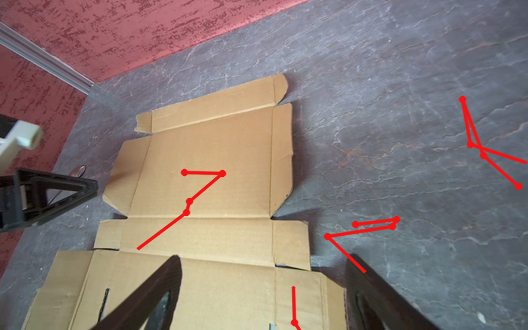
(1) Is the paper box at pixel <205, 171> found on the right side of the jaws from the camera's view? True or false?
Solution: false
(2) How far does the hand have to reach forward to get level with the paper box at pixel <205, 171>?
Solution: around 7.9 inches
